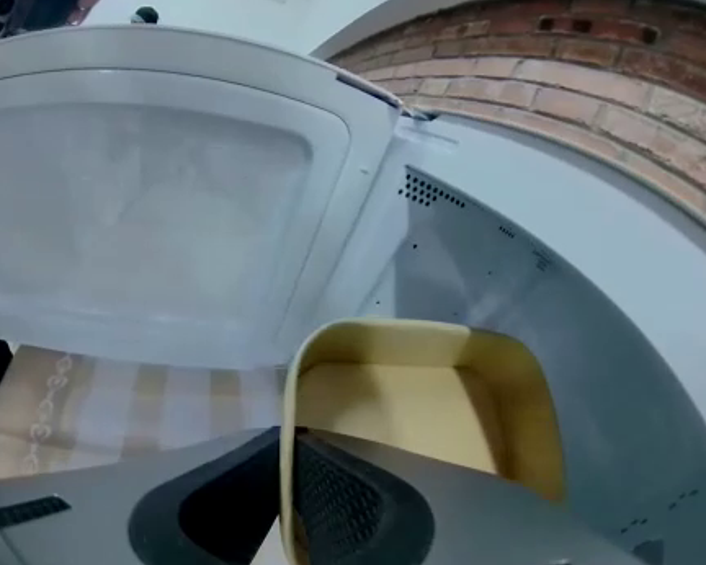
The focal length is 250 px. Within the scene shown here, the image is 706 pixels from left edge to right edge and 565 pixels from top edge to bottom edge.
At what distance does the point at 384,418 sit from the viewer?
0.133 m

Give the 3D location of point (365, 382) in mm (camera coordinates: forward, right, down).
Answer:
(142, 9, 60)

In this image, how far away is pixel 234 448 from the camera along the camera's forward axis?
0.074 metres

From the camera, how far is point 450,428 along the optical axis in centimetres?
14.5

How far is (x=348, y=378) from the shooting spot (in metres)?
0.141

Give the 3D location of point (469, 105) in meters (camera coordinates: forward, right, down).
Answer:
(0.471, 0.262, -0.375)

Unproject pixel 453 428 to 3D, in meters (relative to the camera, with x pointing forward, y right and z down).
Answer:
(0.145, 0.069, 0.092)

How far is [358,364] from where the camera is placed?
14.7 centimetres

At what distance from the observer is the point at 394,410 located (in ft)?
0.455

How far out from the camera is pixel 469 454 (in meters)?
0.140

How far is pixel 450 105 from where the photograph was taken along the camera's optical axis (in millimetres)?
519

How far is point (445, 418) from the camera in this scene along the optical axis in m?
0.147
